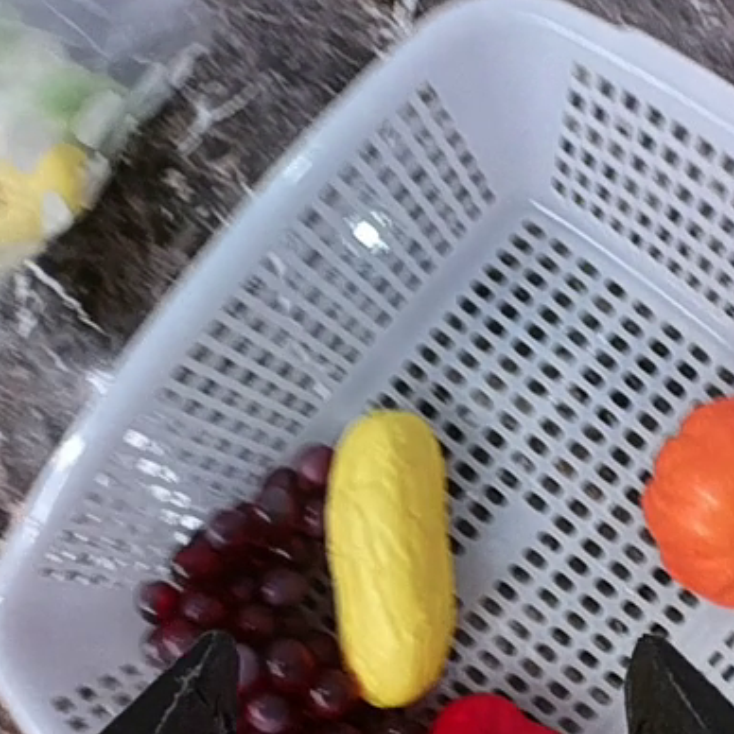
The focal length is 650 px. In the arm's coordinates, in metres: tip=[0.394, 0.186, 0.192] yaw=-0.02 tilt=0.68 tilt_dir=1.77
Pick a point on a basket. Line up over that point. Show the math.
Basket: at (547, 241)
Going straight down, the gripper lands at: (506, 552)
Error right in the image ≈ 0.021 m
Error up in the image ≈ 0.140 m
Image right, in the arm's axes = (cos(yaw), sin(yaw)) = (cos(-0.02), sin(-0.02)) = (1.000, -0.020)
Image up, in the arm's axes = (-sin(yaw), cos(yaw)) = (0.020, 1.000)
Move = error right × image right + error up × image up = 0.021 × (1.000, -0.020) + 0.140 × (0.020, 1.000) = (0.024, 0.140) m
New position = tip + move = (0.394, 0.186) + (0.024, 0.140) = (0.418, 0.326) m
Distance to move = √(0.024² + 0.140²) = 0.142 m
Already lined up (within 0.02 m)? 0.142 ≥ 0.02, so no
